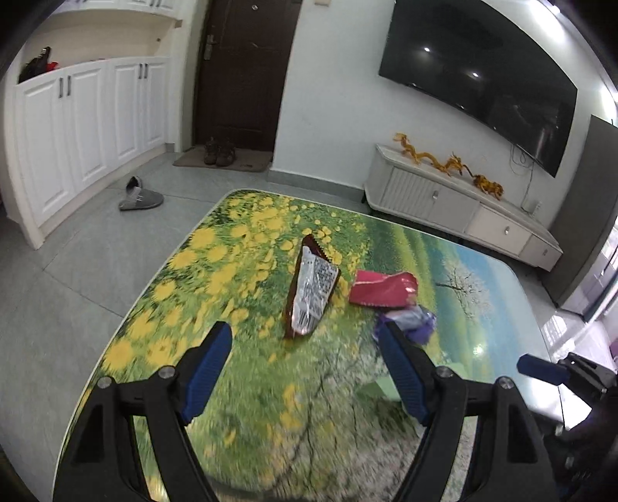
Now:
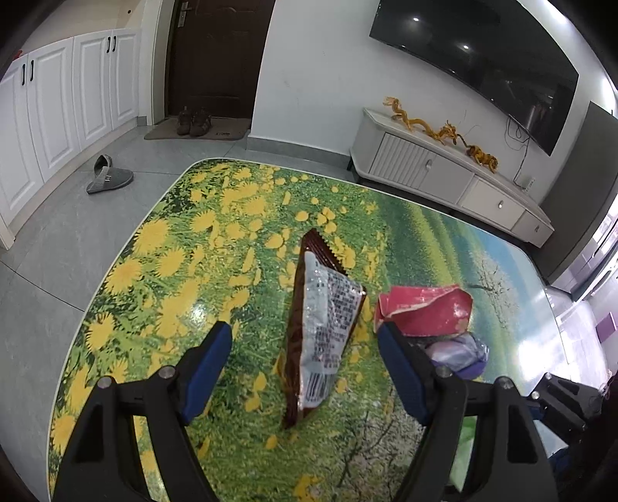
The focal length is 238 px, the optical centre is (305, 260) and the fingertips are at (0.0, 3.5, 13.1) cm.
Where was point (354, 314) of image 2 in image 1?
[332, 284]
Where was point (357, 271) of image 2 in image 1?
[342, 266]
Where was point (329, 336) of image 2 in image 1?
[313, 295]
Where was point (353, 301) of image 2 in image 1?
[331, 276]
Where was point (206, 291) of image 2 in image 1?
[240, 271]
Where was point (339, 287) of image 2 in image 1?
[322, 266]
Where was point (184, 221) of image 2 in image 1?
[226, 230]
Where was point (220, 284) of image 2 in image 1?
[250, 267]
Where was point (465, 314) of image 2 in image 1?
[413, 290]
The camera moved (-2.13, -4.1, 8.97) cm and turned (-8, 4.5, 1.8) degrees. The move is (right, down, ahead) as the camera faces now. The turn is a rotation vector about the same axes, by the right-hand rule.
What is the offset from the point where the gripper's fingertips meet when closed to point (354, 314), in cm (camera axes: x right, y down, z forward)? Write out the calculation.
Match in image 1: (332, 284)
Lens distortion: small
Corrected for the turn = (332, 284) rotated by (8, -4.5, -1.8) degrees = (313, 250)
Disparity in y = 250 − 314 = -64 px
Pixels from centre = 250 − 260 = -10 px
Depth = (focal length × move down − pixels from centre × move ahead) ÷ disparity = (238 × (-4.1) − (-10) × 8.97) ÷ (-64) = (-975.8 − (-89.7)) ÷ (-64) = -886.1 ÷ (-64) = 13.8 cm
Right of the camera = (x − centre x) × depth ÷ focal length = (354 − 305) × 13.8 ÷ 238 = 2.8 cm
Down from the camera = (y − centre y) × depth ÷ focal length = (314 − 260) × 13.8 ÷ 238 = 3.1 cm
Offset = (right, down, depth) − fingertips = (2.8, 3.1, 13.8) − (0.0, 3.5, 13.1) = (2.8, -0.4, 0.7) cm
Between the fingers? maybe
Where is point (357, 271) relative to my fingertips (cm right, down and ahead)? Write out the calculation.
Match in image 1: (342, 266)
Lens distortion: small
Corrected for the turn = (342, 266) rotated by (8, -4.5, -1.8) degrees = (323, 232)
Disparity in y = 232 − 271 = -39 px
Pixels from centre = 232 − 260 = -28 px
Depth = (focal length × move down − pixels from centre × move ahead) ÷ disparity = (238 × (-4.1) − (-28) × 8.97) ÷ (-39) = (-975.8 − (-251.16)) ÷ (-39) = -724.64 ÷ (-39) = 18.6 cm
Right of the camera = (x − centre x) × depth ÷ focal length = (357 − 305) × 18.6 ÷ 238 = 4.1 cm
Down from the camera = (y − centre y) × depth ÷ focal length = (271 − 260) × 18.6 ÷ 238 = 0.9 cm
Offset = (right, down, depth) − fingertips = (4.1, 0.9, 18.6) − (0.0, 3.5, 13.1) = (4.1, -2.6, 5.5) cm
Between the fingers? no
